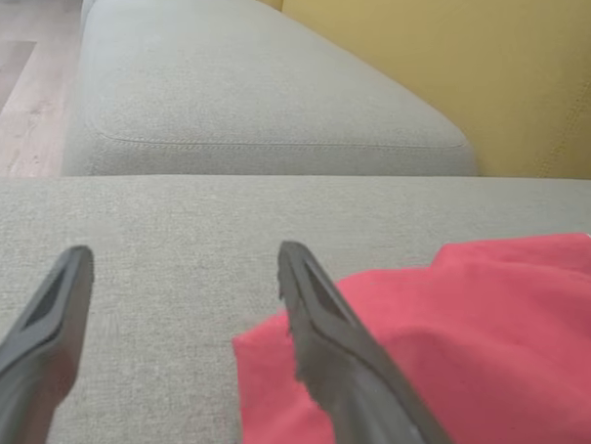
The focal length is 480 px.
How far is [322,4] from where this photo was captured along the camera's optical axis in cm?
126.0

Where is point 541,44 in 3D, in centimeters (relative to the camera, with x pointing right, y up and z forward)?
(31.1, 22.9, 68.8)

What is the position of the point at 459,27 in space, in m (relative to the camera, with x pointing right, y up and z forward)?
(0.251, 0.305, 0.815)

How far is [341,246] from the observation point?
33.7 centimetres

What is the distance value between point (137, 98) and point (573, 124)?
0.552m

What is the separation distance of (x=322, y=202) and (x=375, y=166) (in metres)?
0.267

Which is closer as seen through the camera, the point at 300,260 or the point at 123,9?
the point at 300,260

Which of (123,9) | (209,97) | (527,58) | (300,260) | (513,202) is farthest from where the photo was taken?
(123,9)

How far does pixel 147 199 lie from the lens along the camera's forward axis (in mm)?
361

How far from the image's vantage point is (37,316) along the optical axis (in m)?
0.076

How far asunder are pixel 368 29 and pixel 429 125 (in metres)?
0.432

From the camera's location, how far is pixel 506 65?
733 millimetres

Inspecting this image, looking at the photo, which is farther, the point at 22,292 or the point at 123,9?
the point at 123,9

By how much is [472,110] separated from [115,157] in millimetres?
539

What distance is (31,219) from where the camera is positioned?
305 mm

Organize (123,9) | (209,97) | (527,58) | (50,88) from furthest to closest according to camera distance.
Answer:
(50,88) → (123,9) → (527,58) → (209,97)

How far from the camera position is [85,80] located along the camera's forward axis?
0.702 m

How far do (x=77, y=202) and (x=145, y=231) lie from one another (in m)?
0.069

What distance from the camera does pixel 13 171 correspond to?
1.016 meters

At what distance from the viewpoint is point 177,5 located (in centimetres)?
115.2

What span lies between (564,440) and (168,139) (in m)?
0.483

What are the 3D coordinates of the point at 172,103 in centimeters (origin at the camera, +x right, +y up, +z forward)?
(-15.6, 15.3, 59.4)

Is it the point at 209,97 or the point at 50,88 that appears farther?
the point at 50,88
